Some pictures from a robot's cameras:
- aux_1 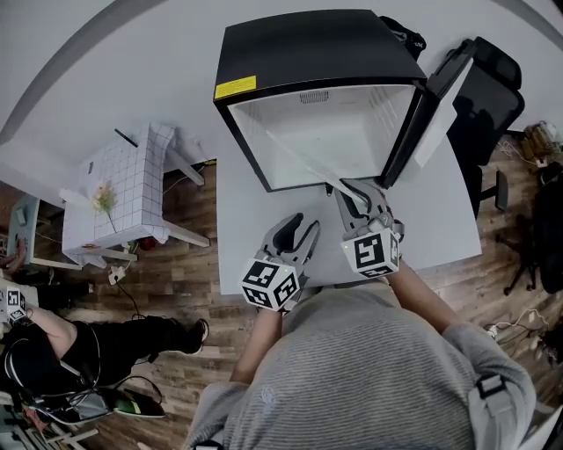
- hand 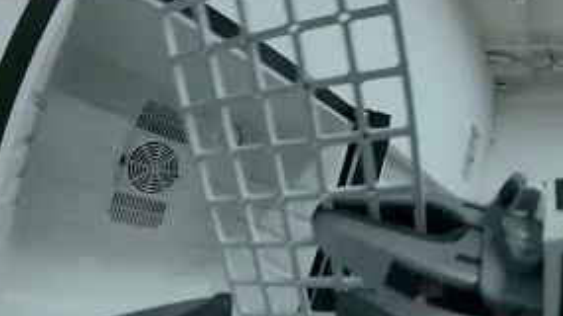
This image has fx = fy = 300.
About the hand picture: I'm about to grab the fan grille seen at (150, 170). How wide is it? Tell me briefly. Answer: About 8.1 cm, judging by the image.
